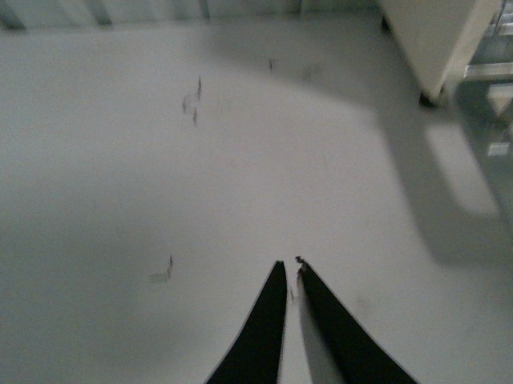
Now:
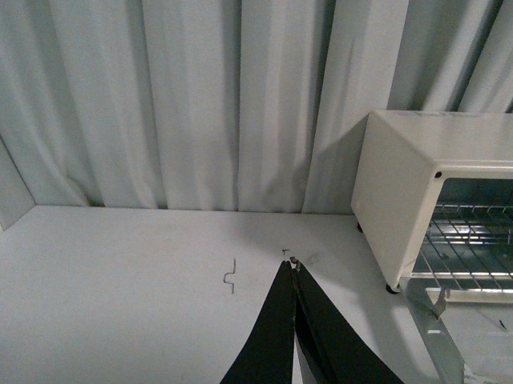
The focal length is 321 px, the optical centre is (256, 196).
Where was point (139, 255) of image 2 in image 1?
[69, 86]
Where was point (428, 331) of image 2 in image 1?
[485, 150]
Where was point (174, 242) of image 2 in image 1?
[117, 66]
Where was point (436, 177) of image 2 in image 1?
out of view
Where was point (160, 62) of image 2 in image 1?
out of view
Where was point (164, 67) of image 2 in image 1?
out of view
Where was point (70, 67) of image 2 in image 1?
out of view
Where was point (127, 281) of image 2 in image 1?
[52, 119]
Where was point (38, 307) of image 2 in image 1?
out of view
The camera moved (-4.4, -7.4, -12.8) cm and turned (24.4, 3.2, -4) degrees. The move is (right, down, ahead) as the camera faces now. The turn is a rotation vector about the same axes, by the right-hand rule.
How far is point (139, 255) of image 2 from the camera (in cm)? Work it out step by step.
In image 1: (69, 86)
Lens distortion: small
With the camera's turn undone = (69, 86) rotated by (-24.4, -3.2, 4) degrees = (59, 213)
Disparity in x = 59 - 139 = -80 px
Pixels from centre = 59 - 256 = -197 px
Depth = (focal length · move right - pixels from centre · move ahead) / disparity = (321 · (-4.4) - (-197) · (-12.8)) / (-80) = (-1412.4 - 2521.6) / (-80) = -3934 / (-80) = 49.2 cm
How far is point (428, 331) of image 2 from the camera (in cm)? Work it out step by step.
In image 1: (485, 150)
Lens distortion: small
With the camera's turn undone = (485, 150) rotated by (-24.4, -3.2, 4) degrees = (465, 305)
Disparity in x = 465 - 428 = 37 px
Pixels from centre = 465 - 256 = 209 px
Depth = (focal length · move right - pixels from centre · move ahead) / disparity = (321 · (-4.4) - 209 · (-12.8)) / 37 = (-1412.4 - (-2675.2)) / 37 = 1262.8 / 37 = 34.1 cm
